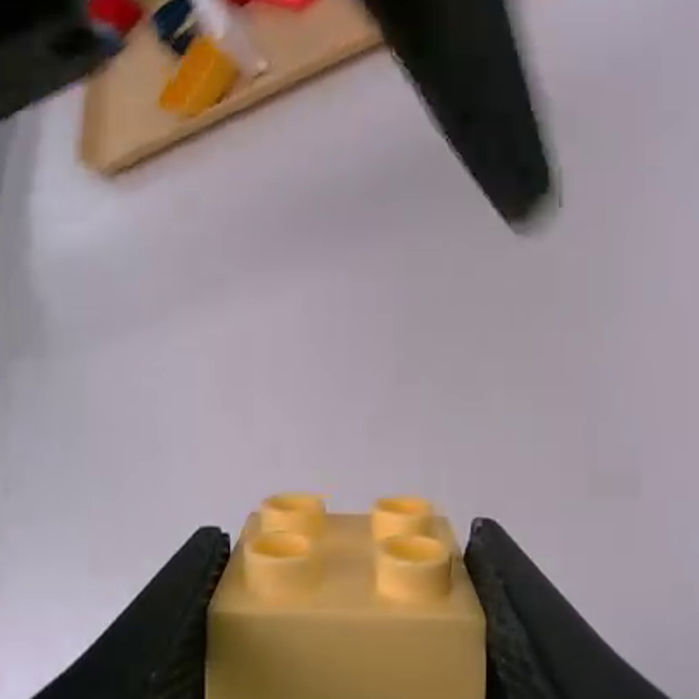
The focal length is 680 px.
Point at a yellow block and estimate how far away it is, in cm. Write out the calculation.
Location: (334, 623)
Opposite edges: (210, 607), (480, 607)
Apparent size = 480 - 210 = 270 px
True size ≈ 3.1 cm
Depth = focal length × true size / apparent size = 680 × 3.1 / 270 = 7.8 cm
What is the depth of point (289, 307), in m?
0.35
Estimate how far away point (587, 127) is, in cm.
33.2
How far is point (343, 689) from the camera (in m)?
0.08
